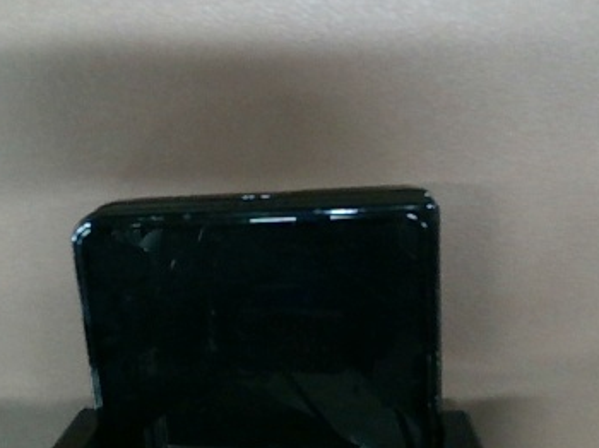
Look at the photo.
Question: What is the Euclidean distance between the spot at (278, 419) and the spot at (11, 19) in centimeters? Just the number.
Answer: 9.5

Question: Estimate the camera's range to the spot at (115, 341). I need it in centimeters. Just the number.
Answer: 13.5

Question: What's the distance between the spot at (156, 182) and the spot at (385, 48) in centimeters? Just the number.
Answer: 5.3

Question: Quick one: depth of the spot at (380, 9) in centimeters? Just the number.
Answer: 12.4

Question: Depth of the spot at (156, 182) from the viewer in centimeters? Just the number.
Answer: 13.5

